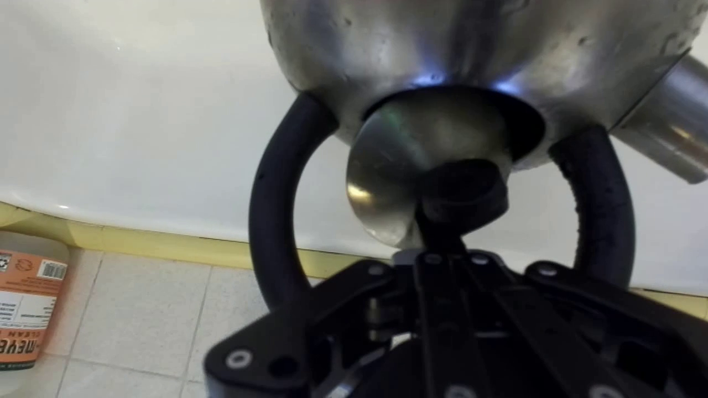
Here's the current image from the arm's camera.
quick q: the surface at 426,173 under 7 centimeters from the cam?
No

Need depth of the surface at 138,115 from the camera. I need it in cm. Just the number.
35.2

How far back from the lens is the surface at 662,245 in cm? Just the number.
28.2

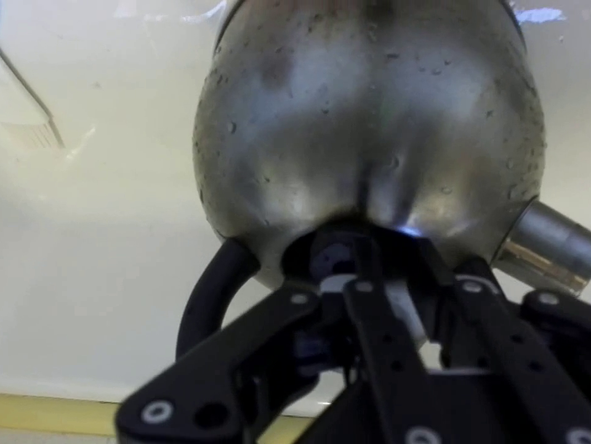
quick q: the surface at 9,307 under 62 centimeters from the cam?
Yes

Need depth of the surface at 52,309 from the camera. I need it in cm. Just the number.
37.0

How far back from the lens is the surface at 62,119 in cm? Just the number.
33.1

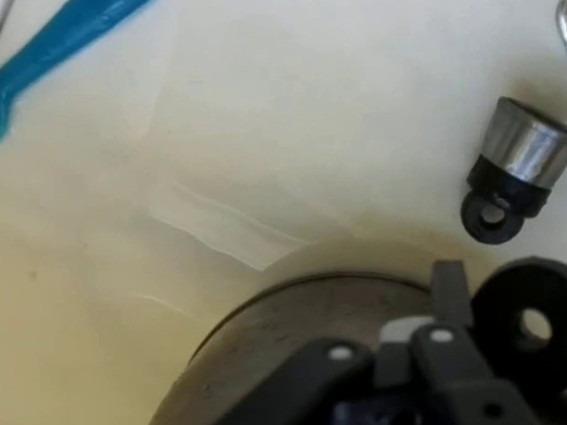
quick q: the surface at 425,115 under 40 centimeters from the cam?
Yes

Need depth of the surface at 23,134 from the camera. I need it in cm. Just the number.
34.7

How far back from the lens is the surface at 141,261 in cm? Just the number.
35.1

